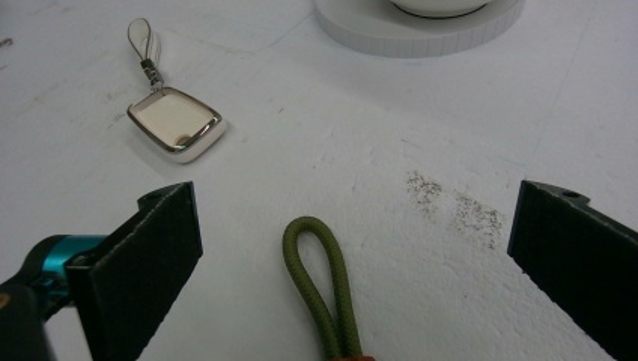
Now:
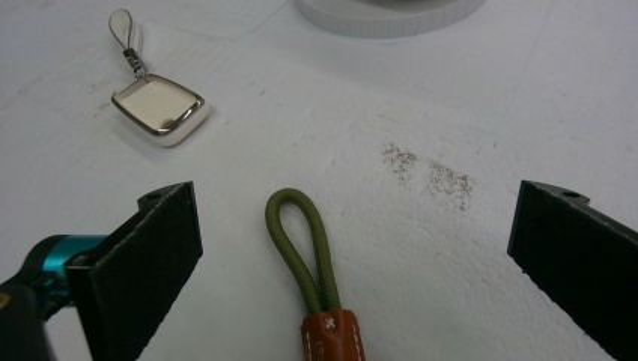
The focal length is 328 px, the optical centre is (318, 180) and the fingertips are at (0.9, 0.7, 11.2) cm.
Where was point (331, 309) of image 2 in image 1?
[351, 354]
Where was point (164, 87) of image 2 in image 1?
[181, 101]
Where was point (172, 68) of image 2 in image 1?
[189, 80]
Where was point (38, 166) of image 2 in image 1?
[50, 176]
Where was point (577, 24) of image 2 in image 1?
[613, 50]
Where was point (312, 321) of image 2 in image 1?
out of view
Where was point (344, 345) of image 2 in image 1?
out of view
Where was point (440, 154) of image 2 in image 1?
[467, 185]
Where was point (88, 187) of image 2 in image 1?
[99, 202]
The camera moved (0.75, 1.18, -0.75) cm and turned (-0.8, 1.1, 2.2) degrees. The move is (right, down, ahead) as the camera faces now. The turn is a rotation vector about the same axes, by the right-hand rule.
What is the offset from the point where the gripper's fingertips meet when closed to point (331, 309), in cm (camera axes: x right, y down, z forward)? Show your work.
Same point in image 1: (351, 354)
Lens distortion: small
Corrected for the turn = (351, 354) rotated by (0.8, -1.1, -2.2) degrees = (351, 347)
Shift in y = 347 − 309 = 38 px
Pixels from centre = 347 − 180 = 167 px
Depth = (focal length × move down − pixels from centre × move ahead) / shift = (328 × 1.18 − 167 × (-0.75)) / 38 = (387.04 − (-125.25)) / 38 = 512.29 / 38 = 13.5 cm
Right of the camera = (x − centre x) × depth / focal length = (331 − 318) × 13.5 / 328 = 0.5 cm
Down from the camera = (y − centre y) × depth / focal length = (309 − 180) × 13.5 / 328 = 5.3 cm
Offset = (right, down, depth) − fingertips = (0.5, 5.3, 13.5) − (0.9, 0.7, 11.2) = (-0.4, 4.6, 2.3) cm
Between the fingers? no
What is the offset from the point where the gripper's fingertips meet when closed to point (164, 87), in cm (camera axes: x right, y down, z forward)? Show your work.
Same point in image 1: (181, 101)
Lens distortion: small
Corrected for the turn = (181, 101) rotated by (0.8, -1.1, -2.2) degrees = (170, 101)
Shift in y = 101 − 87 = 14 px
Pixels from centre = 101 − 180 = -79 px
Depth = (focal length × move down − pixels from centre × move ahead) / shift = (328 × 1.18 − (-79) × (-0.75)) / 14 = (387.04 − 59.25) / 14 = 327.79 / 14 = 23.4 cm
Right of the camera = (x − centre x) × depth / focal length = (164 − 318) × 23.4 / 328 = -11.0 cm
Down from the camera = (y − centre y) × depth / focal length = (87 − 180) × 23.4 / 328 = -6.6 cm
Offset = (right, down, depth) − fingertips = (-11.0, -6.6, 23.4) − (0.9, 0.7, 11.2) = (-11.9, -7.3, 12.2) cm
Between the fingers? no
